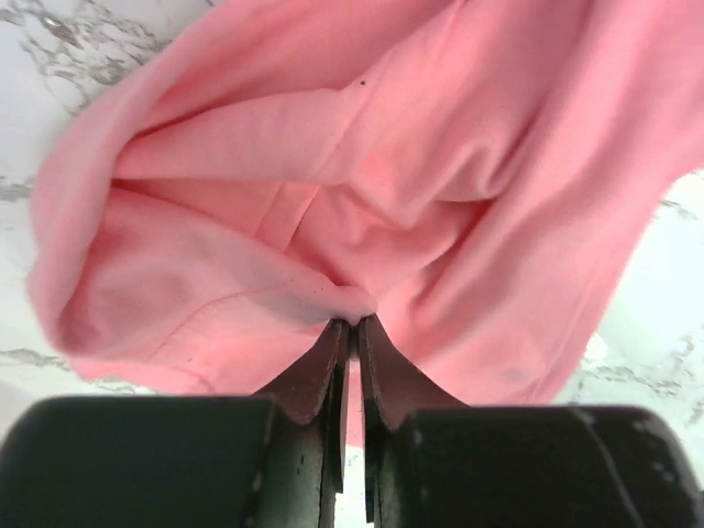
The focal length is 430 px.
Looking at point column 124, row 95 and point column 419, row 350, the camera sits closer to point column 124, row 95.
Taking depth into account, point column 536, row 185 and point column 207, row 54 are 102 millimetres apart.
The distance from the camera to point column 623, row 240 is 158 millimetres.
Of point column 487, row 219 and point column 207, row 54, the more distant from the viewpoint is point column 487, row 219.
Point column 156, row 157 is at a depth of 129 millimetres.
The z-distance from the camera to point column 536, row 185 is 128 millimetres.
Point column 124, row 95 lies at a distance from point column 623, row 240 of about 173 millimetres.
